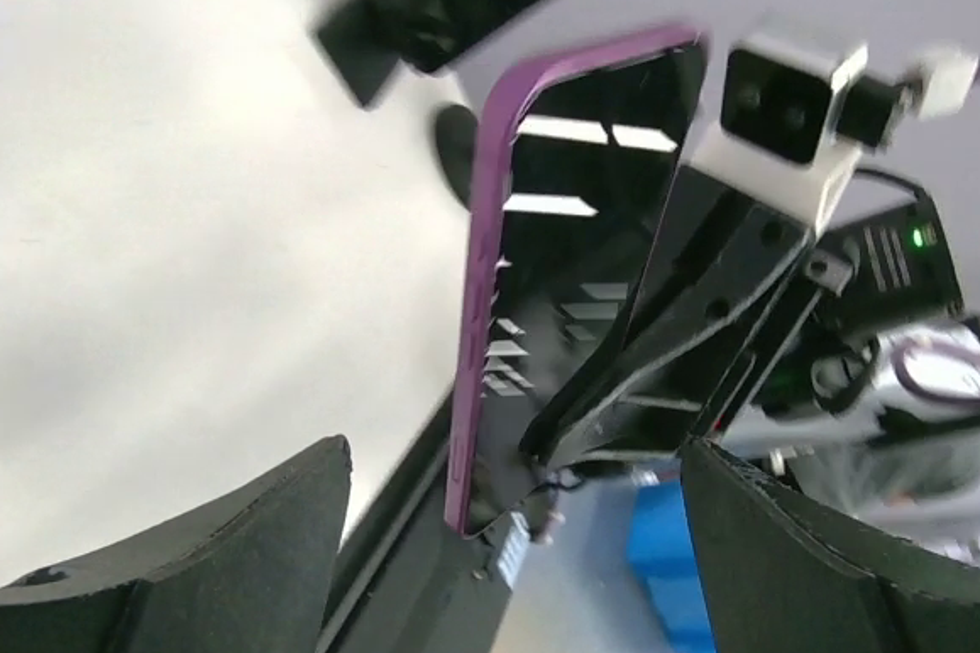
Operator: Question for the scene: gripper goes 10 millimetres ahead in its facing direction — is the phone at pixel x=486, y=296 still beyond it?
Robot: Yep.
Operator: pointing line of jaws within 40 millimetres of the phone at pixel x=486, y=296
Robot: Yep.
